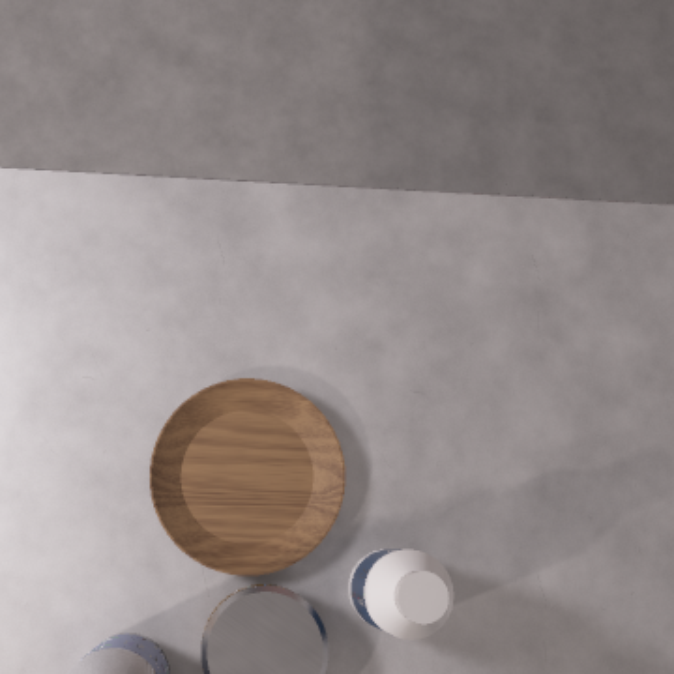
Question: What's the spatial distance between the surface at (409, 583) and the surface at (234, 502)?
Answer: 167 millimeters.

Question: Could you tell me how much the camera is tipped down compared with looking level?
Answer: 76 deg.

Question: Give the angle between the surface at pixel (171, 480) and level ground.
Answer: 30 deg.

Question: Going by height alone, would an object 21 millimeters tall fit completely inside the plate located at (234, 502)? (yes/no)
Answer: No.

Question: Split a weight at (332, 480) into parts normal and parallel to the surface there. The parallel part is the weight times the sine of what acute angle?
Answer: 32 deg.

